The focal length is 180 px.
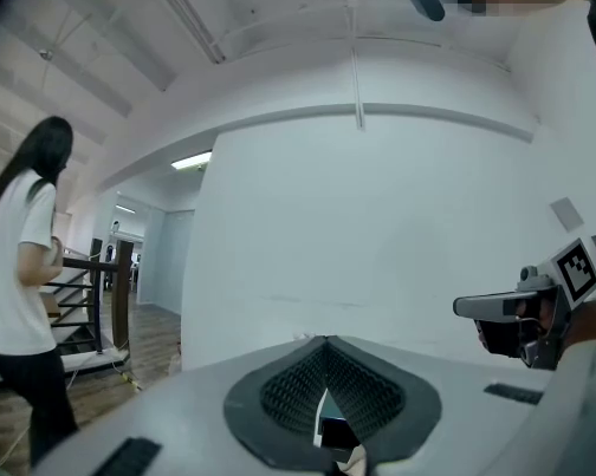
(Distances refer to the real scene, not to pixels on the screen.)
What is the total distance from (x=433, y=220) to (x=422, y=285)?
31.2 cm

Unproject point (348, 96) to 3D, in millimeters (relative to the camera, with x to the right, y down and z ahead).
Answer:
(289, -904, 941)

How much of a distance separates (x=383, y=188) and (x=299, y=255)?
52.9 centimetres

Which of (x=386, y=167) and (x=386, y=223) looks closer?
(x=386, y=223)

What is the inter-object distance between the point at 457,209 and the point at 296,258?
831 millimetres

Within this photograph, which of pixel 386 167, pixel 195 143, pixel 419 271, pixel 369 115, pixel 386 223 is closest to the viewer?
pixel 419 271

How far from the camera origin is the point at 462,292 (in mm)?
577

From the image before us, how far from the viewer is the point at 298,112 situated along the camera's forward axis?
3.454ft

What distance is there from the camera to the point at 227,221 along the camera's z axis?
1031 mm

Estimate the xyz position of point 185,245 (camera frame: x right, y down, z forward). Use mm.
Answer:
(-2618, 136, 3864)

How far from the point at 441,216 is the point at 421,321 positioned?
0.501 metres

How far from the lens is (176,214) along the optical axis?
424.0 centimetres

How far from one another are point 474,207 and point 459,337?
64.1 cm

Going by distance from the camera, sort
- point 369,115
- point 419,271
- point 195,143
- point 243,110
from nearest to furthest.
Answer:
point 419,271
point 369,115
point 243,110
point 195,143

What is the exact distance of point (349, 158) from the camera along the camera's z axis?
0.894 m

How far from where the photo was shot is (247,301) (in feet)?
2.872

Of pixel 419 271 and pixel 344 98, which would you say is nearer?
pixel 419 271

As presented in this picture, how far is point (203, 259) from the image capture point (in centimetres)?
102.6

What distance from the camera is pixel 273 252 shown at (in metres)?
0.894

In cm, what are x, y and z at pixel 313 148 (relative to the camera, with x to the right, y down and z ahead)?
(8.3, -52.1, 97.8)

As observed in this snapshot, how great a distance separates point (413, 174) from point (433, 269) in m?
0.489

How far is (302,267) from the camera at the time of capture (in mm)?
830

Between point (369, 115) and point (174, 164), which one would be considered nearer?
point (369, 115)
